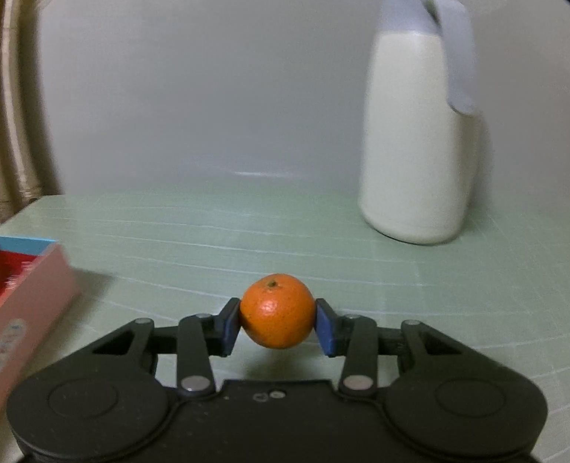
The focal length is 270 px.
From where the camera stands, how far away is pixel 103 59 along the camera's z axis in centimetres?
36.0

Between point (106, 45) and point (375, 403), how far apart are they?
1.978ft

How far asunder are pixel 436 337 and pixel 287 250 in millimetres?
198

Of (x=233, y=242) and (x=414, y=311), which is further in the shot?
(x=233, y=242)

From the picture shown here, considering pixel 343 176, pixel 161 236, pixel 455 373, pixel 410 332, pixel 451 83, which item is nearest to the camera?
pixel 455 373

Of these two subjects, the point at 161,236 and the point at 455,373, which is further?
the point at 161,236

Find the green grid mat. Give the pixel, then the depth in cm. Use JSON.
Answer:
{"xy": [248, 239], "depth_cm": 28.5}

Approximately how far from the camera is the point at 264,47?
1.053 feet

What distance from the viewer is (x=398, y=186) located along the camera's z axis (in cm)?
24.9

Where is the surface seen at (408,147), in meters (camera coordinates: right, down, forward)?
(0.112, -0.077, 0.225)

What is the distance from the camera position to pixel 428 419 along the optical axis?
1.57 inches

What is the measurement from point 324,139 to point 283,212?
125 mm

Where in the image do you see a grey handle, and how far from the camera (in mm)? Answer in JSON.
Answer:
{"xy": [459, 61], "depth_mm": 142}

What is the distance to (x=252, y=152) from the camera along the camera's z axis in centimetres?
40.2

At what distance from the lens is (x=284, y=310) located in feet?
0.37

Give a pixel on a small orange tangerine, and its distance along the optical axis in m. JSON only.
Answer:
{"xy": [278, 315], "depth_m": 0.113}

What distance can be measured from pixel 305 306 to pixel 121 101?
498mm

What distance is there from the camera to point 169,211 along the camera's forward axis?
0.35 metres

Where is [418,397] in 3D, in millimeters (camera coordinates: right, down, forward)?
(30, 36, 47)

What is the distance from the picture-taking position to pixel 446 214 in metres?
0.25
